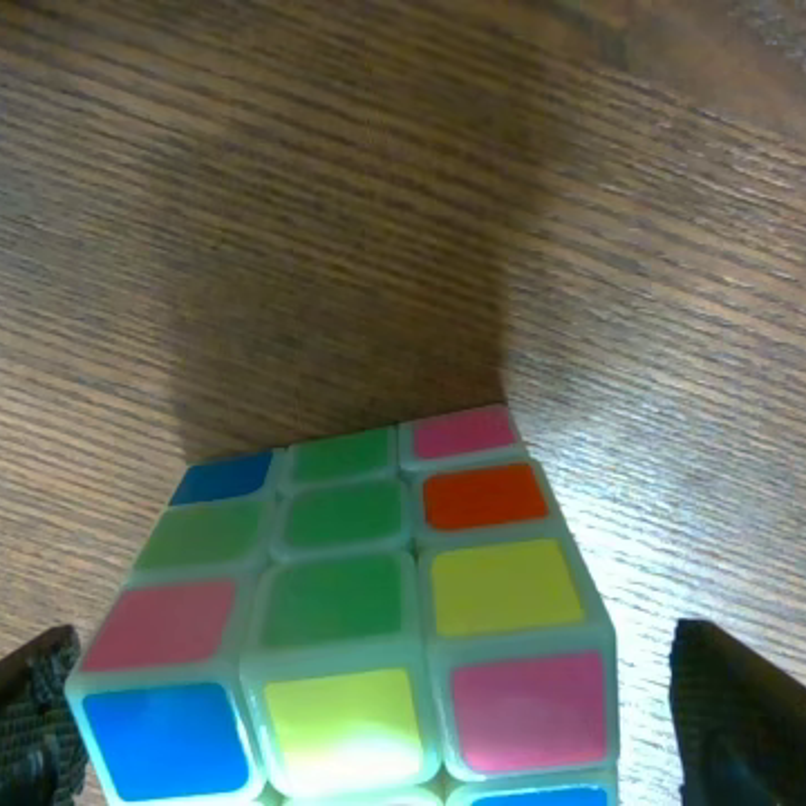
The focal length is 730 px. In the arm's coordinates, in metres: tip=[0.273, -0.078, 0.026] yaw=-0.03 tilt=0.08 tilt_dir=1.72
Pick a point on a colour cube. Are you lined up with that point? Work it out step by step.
Colour cube: pixel (352, 641)
Where the gripper would land: (356, 666)
Gap right in the picture ~ -0.001 m
Gap up in the picture ~ 0.017 m
Picture right, in the arm's axes = (cos(yaw), sin(yaw)) = (cos(-0.03), sin(-0.03)) = (1.000, -0.030)
Picture up, in the arm's axes = (-sin(yaw), cos(yaw)) = (0.030, 1.000)
Move = gap right * picture right + gap up * picture up = -0.001 * (1.000, -0.030) + 0.017 * (0.030, 1.000) = (0.000, 0.017) m
Goal = tip + move = (0.273, -0.078) + (0.000, 0.017) = (0.273, -0.061) m
Distance to move = sqrt(0.000**2 + 0.017**2) = 0.017 m
Lined up (within 0.02 m)? 0.017 < 0.02, so yes
